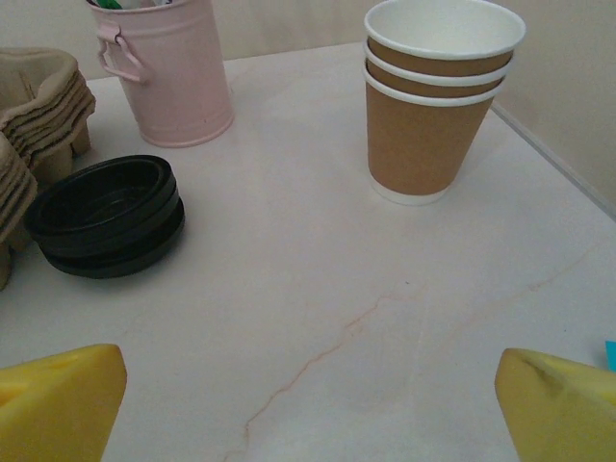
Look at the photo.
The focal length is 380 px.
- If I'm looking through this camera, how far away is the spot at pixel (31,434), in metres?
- Roughly 0.065 metres
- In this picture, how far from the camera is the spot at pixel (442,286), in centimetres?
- Roughly 23.3 centimetres
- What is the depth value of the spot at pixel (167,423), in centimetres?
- Roughly 18.5 centimetres
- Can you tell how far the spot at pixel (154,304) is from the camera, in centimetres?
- Roughly 23.1 centimetres
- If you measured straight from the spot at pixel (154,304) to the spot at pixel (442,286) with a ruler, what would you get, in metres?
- Roughly 0.178 metres
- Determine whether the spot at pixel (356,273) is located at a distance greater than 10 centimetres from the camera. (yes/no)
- Yes
